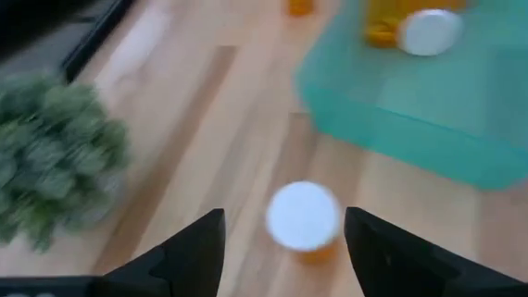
[request] How far must the jaws travel forward to reach the level of the round white cap at (430, 29), in metres? Roughly is fine. Number only.
[reply] 0.22
[request] How far should the hand move laterally to line up with the round white cap at (430, 29), in metres? Roughly is fine.
[reply] 0.15 to the right
